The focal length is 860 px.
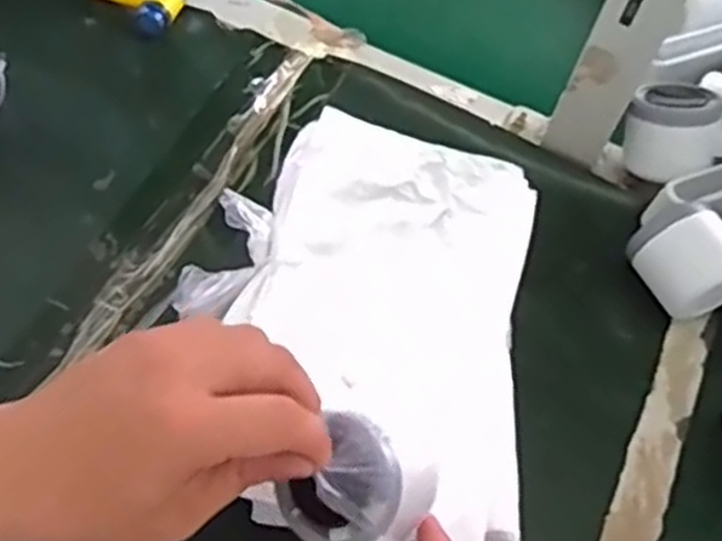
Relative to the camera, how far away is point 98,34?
0.629 m

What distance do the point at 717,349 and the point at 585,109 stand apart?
0.172 meters

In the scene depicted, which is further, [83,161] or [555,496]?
[83,161]

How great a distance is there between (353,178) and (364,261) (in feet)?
0.176

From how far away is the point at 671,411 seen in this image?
1.739ft

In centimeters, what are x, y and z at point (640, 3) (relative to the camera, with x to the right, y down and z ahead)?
(15.9, -15.4, 50.0)

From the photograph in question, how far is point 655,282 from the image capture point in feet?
1.771

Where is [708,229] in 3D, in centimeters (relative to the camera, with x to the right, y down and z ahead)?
(20.4, -2.5, 52.8)

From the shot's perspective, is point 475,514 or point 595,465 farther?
point 595,465

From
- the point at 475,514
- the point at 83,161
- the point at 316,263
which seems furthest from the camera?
the point at 83,161

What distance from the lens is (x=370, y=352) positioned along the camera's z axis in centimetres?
46.6

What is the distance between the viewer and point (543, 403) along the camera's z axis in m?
0.512

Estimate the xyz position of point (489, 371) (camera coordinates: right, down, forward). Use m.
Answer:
(0.068, 0.054, 0.479)

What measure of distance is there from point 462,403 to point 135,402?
0.688 feet

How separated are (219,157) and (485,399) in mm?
247

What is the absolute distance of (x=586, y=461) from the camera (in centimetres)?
50.5

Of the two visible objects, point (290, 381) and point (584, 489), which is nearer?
point (290, 381)

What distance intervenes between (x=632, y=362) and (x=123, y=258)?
12.60 inches

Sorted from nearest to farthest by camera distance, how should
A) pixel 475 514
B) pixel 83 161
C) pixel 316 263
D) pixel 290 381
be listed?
1. pixel 290 381
2. pixel 475 514
3. pixel 316 263
4. pixel 83 161

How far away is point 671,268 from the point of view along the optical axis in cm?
53.2

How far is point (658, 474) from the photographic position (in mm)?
510

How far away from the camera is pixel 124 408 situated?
0.306 meters

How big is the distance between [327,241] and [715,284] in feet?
0.751
